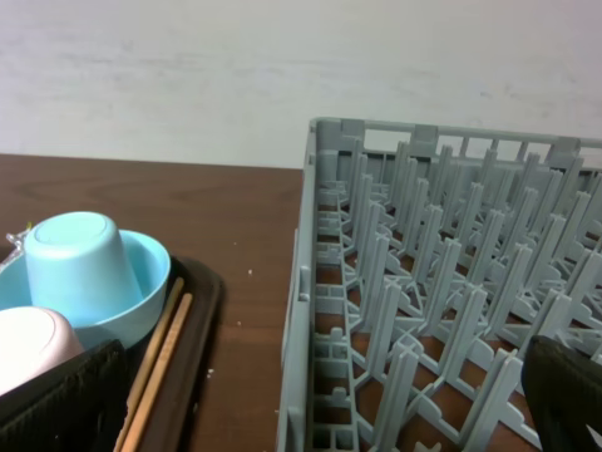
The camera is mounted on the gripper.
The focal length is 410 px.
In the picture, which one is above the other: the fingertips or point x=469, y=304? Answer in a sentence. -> In the picture, point x=469, y=304 is above the fingertips.
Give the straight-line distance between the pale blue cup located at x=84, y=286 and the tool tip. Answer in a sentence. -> Right now, the pale blue cup located at x=84, y=286 is 8.9 inches from the gripper tips.
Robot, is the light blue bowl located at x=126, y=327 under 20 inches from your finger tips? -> Yep
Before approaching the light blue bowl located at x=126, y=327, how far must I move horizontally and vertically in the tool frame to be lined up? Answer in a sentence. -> The alignment correction needed for the light blue bowl located at x=126, y=327 in gripper coordinates is 5.1 inches to the left and 4.1 inches down.
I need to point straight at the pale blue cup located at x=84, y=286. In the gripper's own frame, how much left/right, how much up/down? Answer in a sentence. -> In the gripper's frame, pointing the fingers straight at the pale blue cup located at x=84, y=286 calls for a shift of 6.0 inches to the left and 2.9 inches down.
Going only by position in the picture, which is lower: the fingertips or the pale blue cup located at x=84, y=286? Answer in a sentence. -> In the picture, the fingertips appear lower than the pale blue cup located at x=84, y=286.
